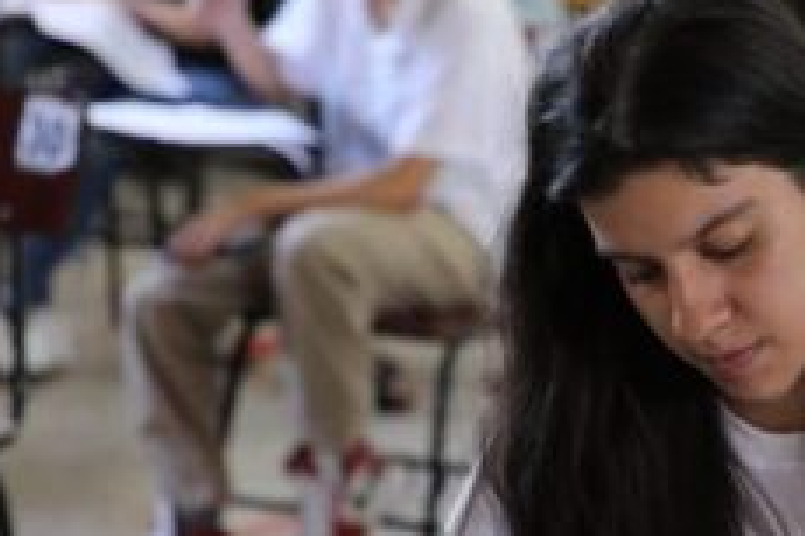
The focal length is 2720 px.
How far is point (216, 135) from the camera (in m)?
4.055
